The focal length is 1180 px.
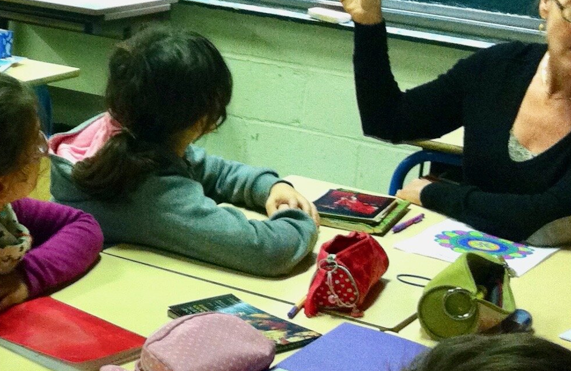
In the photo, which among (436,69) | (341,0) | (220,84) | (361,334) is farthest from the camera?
(436,69)

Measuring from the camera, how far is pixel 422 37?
407 centimetres

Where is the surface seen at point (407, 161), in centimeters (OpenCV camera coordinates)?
(32, -6, 315)

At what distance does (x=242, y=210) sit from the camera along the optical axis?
97.9 inches

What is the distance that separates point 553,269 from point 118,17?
2.30 m

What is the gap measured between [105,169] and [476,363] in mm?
1385

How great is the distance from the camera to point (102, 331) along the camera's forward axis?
1762 mm

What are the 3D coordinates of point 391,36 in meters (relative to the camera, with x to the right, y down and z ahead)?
(0.36, -0.51, 4.12)

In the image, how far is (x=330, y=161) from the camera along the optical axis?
171 inches

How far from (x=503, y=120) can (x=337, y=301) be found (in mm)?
860

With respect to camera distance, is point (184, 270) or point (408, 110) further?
point (408, 110)

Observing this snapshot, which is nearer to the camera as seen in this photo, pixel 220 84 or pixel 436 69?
pixel 220 84

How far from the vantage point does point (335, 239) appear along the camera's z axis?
2.11 m

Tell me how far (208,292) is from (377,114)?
964mm

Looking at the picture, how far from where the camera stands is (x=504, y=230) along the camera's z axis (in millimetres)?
2491

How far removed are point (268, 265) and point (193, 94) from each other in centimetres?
34

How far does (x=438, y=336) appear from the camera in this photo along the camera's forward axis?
1902mm

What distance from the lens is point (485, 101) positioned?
2720 millimetres

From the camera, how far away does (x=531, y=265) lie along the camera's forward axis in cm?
232

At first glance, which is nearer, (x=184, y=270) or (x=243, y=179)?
(x=184, y=270)

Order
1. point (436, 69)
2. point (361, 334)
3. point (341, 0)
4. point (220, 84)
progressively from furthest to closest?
point (436, 69)
point (341, 0)
point (220, 84)
point (361, 334)

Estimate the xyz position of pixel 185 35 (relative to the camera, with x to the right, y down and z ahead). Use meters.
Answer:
(-0.18, -0.28, 2.19)

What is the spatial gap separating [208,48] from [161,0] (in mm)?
2269
